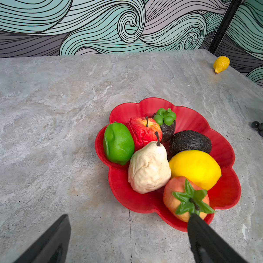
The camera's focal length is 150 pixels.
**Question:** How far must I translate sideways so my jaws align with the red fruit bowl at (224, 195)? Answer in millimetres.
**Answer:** right by 152 mm

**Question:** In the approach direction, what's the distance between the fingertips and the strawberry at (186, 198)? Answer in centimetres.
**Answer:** 7.2 cm

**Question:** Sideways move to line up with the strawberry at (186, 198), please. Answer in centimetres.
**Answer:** right by 7.4 cm

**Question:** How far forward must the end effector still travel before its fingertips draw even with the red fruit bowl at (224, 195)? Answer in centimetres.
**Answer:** 10.4 cm

